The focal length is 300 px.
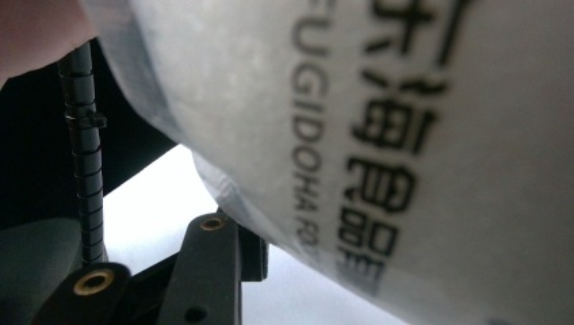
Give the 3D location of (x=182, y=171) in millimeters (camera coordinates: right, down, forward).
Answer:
(-118, 10, 333)

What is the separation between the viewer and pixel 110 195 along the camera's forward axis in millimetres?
350

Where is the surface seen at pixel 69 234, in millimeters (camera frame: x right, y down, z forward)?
(-148, 50, 199)

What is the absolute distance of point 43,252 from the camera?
18.8 cm

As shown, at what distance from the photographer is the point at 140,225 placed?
11.71 inches

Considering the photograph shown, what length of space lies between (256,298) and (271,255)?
3.2 centimetres

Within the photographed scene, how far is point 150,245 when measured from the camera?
10.79 inches

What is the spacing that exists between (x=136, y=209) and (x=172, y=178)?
0.050 m

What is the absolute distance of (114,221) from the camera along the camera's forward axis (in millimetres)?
316

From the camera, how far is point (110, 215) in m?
0.325

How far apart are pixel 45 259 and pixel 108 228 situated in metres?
0.135

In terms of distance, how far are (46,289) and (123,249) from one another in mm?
118

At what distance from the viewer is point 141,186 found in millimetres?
340

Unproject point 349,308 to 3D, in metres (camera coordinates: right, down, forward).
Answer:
(0.039, 0.091, 0.182)

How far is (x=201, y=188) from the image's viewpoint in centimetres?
30.1

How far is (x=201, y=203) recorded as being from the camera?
0.942 ft
